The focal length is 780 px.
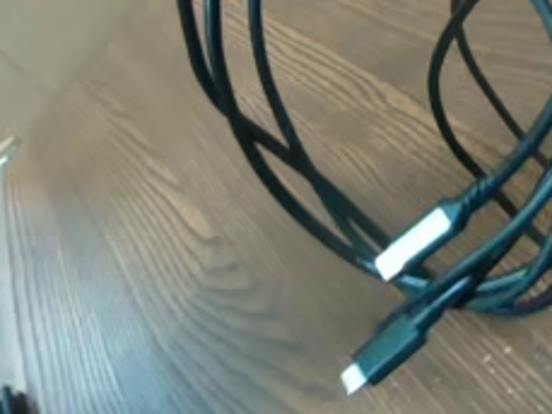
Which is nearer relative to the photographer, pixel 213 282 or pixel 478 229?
pixel 478 229

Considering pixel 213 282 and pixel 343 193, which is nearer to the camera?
pixel 343 193

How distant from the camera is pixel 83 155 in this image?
0.80 m

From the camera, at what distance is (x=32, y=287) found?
0.72 m

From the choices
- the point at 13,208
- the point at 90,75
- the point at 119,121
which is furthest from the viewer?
the point at 90,75

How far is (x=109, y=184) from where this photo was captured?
0.73 m

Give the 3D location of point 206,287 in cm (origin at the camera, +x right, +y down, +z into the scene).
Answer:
(-4.9, 5.5, 55.3)

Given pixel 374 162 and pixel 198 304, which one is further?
pixel 198 304

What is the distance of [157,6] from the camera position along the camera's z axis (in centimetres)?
89.4

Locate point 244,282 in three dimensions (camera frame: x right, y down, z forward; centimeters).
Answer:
(-2.1, 4.9, 52.8)

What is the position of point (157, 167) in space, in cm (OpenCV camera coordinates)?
(-10.5, -3.6, 69.1)

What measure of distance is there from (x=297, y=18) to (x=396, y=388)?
14.53 inches

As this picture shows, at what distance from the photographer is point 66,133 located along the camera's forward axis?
2.839 ft

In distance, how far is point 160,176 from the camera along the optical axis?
2.220ft

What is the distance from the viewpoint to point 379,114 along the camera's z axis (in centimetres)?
53.0

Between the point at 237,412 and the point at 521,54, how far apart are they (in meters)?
0.27

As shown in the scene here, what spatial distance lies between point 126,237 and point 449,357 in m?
0.34

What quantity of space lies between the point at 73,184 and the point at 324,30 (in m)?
0.31

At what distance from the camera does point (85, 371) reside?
1.954ft

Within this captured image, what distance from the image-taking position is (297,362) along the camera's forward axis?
1.513 feet

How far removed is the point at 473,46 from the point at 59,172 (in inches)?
19.08

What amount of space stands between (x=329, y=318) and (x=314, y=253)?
0.05 metres

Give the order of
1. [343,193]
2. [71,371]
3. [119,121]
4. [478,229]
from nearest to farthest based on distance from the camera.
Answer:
1. [478,229]
2. [343,193]
3. [71,371]
4. [119,121]
